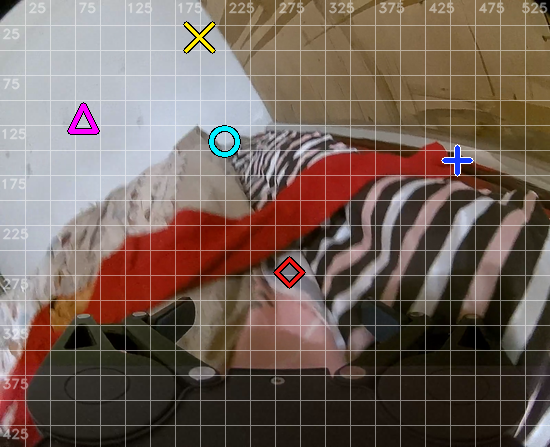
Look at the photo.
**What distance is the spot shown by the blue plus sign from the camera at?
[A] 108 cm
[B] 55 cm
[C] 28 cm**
C

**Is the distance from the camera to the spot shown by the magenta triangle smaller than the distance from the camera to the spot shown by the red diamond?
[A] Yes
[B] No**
B

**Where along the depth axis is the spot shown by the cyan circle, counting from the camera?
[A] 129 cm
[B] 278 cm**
A

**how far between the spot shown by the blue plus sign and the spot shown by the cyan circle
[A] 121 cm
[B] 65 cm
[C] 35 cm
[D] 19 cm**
A

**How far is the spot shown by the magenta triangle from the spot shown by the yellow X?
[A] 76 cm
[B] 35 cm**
A

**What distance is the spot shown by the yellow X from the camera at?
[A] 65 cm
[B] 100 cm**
B

